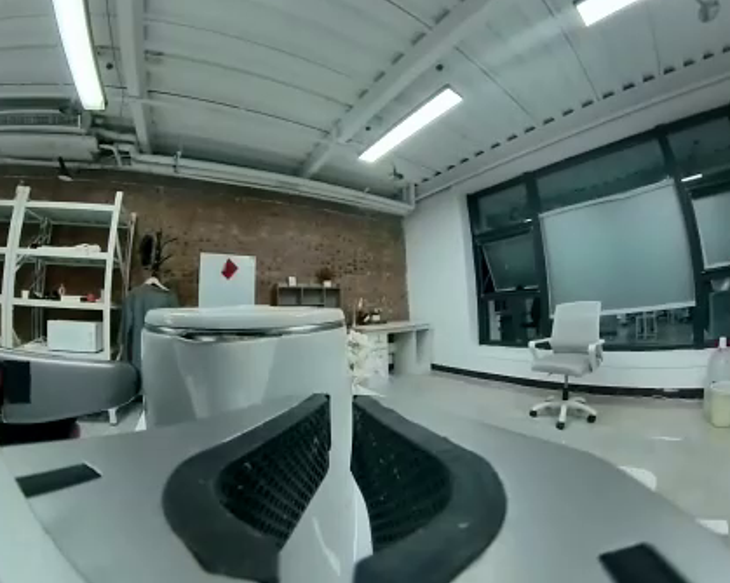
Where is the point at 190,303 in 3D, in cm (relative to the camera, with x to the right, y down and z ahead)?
(-187.7, 16.3, 251.1)

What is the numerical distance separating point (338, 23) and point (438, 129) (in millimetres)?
1629

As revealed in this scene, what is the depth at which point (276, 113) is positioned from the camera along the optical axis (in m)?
2.15

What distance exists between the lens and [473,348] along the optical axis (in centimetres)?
342.6

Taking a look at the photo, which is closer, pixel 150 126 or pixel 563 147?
pixel 150 126

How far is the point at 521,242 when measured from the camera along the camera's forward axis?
122.57 inches

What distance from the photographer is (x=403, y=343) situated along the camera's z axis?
3.73 meters

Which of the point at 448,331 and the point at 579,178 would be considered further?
the point at 448,331

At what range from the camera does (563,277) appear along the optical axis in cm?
270.5

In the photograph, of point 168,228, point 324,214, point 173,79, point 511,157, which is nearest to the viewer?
point 173,79

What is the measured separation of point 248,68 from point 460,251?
3250 millimetres

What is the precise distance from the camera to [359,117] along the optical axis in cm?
206.5

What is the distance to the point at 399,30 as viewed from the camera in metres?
1.34

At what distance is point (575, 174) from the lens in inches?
97.94

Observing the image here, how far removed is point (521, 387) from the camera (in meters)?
2.76

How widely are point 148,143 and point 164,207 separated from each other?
0.73m

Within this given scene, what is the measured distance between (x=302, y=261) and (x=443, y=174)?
2389 millimetres

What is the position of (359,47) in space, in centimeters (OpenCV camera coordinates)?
(-0.3, -179.1, 148.4)

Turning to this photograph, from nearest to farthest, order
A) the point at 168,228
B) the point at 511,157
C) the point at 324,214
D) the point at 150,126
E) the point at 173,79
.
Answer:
the point at 173,79 < the point at 150,126 < the point at 168,228 < the point at 511,157 < the point at 324,214

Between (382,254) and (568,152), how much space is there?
284.3 centimetres

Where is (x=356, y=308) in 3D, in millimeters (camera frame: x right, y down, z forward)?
(-119, 245, 3680)

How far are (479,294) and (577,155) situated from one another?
7.067 ft
